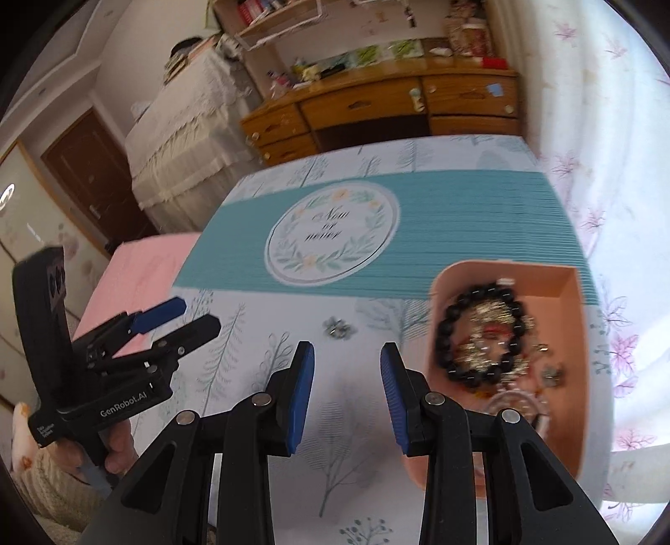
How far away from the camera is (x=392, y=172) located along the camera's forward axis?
385mm

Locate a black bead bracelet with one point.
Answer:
(481,331)

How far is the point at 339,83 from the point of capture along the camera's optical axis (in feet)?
2.51

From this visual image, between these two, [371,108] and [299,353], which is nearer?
[299,353]

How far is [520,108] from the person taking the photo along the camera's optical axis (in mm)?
559

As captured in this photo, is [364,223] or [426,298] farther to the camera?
[364,223]

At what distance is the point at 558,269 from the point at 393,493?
0.750 feet

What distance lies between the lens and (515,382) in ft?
0.53

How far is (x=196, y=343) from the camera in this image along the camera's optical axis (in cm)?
15.2

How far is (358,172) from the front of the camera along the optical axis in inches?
16.45

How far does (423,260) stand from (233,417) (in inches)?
9.70

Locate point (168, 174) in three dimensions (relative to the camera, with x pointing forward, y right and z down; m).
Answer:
(1.263, -1.155, -0.747)

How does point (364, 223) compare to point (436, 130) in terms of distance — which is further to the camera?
point (436, 130)

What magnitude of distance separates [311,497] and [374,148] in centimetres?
55.3

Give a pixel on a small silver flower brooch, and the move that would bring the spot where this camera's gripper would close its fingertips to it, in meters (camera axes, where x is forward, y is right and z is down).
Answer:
[337,327], offset (0.131, -0.009, 0.003)

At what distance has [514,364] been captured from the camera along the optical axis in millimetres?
158

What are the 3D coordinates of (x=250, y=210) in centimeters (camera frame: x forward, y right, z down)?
(47.4, -19.1, -15.7)

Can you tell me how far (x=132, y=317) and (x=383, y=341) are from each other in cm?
23.5

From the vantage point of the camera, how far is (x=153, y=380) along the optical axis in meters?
0.10

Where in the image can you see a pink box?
(578,318)
